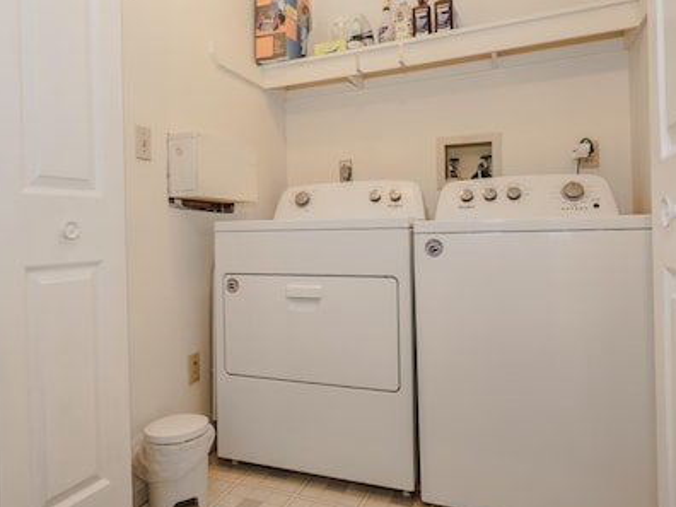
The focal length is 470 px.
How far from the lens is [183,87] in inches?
65.5

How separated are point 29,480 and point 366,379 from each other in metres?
0.93

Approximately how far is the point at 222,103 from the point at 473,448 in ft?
5.12

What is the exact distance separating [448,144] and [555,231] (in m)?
0.90

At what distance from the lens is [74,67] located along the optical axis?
114 cm

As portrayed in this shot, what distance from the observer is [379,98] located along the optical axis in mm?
2218

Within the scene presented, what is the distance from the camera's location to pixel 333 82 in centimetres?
222

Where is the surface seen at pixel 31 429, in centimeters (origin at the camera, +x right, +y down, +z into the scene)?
(-72, 41, 107)

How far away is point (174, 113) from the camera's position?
5.33 feet

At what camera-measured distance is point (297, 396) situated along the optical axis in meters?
1.61

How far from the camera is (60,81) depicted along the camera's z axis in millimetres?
1107

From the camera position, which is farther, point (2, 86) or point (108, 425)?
point (108, 425)

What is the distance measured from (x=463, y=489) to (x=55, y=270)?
130 centimetres

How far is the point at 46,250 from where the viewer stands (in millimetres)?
1086

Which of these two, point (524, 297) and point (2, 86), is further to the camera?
point (524, 297)

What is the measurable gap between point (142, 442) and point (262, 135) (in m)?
1.39

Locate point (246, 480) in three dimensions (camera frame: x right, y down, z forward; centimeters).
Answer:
(-33, 80, 167)

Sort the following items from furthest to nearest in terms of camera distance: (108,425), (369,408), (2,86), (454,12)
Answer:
(454,12) > (369,408) > (108,425) > (2,86)

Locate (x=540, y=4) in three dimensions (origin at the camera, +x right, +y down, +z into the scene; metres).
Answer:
(0.86, -1.07, 1.97)

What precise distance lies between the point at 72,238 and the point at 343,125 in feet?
4.82

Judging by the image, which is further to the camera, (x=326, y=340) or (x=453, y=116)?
(x=453, y=116)

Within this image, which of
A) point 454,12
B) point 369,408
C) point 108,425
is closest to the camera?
point 108,425

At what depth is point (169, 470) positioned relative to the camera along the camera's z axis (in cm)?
138
